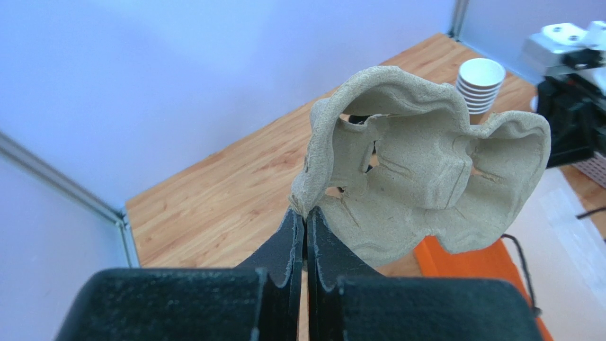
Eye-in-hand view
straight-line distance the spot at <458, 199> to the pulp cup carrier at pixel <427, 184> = 36 mm
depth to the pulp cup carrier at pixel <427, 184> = 158 mm
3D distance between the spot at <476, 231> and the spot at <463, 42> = 1055 mm
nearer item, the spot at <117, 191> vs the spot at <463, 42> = the spot at <117, 191>
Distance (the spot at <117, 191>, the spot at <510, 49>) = 1169 mm
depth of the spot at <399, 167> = 165 mm
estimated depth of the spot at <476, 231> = 173 mm
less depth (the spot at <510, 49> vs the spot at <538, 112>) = the spot at <538, 112>
